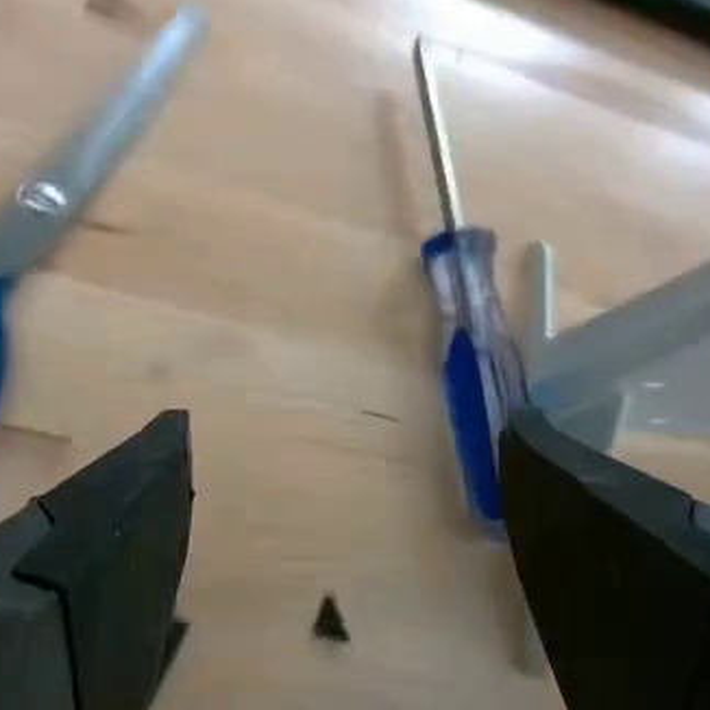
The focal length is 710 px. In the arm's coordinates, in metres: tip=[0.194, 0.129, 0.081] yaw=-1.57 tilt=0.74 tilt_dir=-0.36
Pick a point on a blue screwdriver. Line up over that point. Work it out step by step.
Blue screwdriver: pixel (482, 364)
Where the gripper would land: (217, 502)
Gap right in the picture ≈ 0.079 m
Gap up in the picture ≈ 0.042 m
Picture right, in the arm's axes = (cos(yaw), sin(yaw)) = (cos(-1.57), sin(-1.57)) = (0.001, -1.000)
Picture up, in the arm's axes = (-sin(yaw), cos(yaw)) = (1.000, 0.001)
Move = gap right × picture right + gap up × picture up = 0.079 × (0.001, -1.000) + 0.042 × (1.000, 0.001) = (0.042, -0.079) m
Goal = tip + move = (0.194, 0.129) + (0.042, -0.079) = (0.236, 0.050) m
Distance to move = √(0.042² + (-0.079)²) = 0.089 m
Lined up to begin with (within 0.02 m)? 0.089 ≥ 0.02, so no
